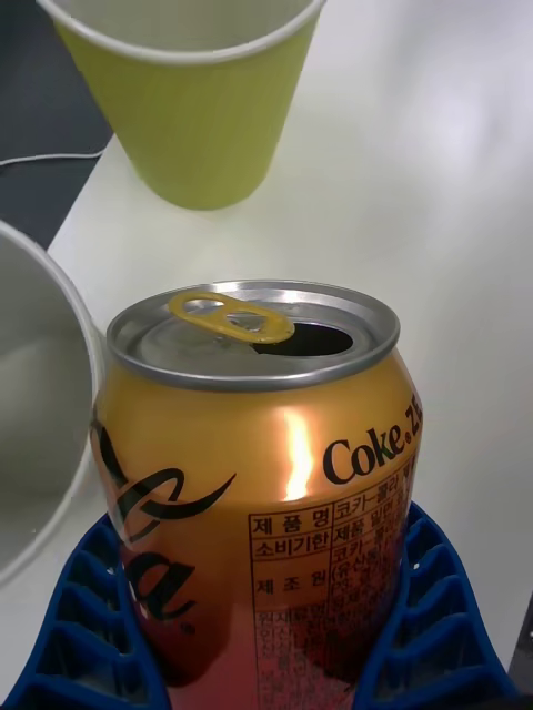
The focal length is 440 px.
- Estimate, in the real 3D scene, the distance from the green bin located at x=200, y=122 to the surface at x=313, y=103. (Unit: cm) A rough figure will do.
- about 28 cm
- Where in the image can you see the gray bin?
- x=33, y=388
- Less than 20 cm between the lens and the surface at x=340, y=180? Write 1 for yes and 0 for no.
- 0
